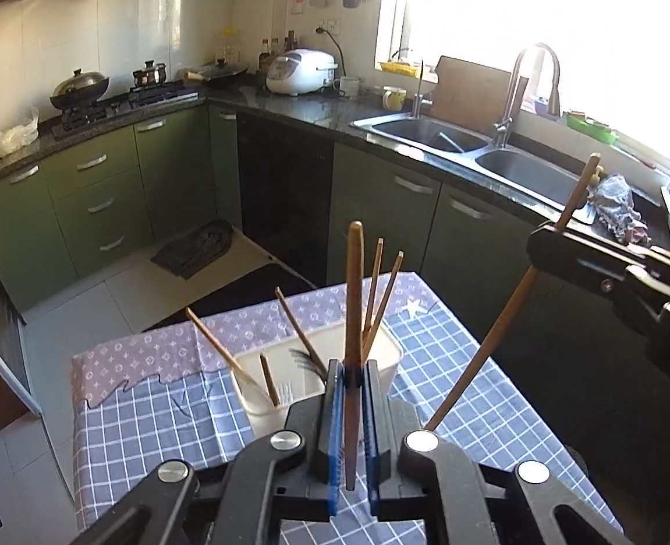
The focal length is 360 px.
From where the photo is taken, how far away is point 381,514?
65mm

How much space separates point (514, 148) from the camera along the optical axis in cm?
111.4

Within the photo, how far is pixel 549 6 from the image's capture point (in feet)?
2.883

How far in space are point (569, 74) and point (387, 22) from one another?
32.99 inches

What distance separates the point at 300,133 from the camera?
3.942 ft

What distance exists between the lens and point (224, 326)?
0.516 m

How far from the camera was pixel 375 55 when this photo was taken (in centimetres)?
143.5

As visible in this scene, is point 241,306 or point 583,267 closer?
point 583,267

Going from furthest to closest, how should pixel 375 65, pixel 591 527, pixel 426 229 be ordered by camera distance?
pixel 375 65 > pixel 426 229 > pixel 591 527

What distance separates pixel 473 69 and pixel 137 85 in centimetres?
158.6

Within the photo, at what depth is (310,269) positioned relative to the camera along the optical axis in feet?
5.077

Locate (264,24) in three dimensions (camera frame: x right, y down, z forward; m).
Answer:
(-0.418, -1.422, 1.675)

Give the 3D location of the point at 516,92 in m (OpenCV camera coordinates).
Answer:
(0.604, -0.617, 0.992)

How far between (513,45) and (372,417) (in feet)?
4.949

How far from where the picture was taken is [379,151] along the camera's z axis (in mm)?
987

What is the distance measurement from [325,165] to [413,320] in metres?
0.782

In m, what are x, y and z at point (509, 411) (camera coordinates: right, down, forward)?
(0.235, 0.188, 0.419)

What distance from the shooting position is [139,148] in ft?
4.648

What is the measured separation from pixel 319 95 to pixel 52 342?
170.0 cm

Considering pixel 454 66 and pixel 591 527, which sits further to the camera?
pixel 454 66

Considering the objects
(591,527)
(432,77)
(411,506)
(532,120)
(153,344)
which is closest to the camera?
(591,527)

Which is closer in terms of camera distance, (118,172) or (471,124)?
(471,124)

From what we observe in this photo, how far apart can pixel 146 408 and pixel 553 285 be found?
87.8 centimetres
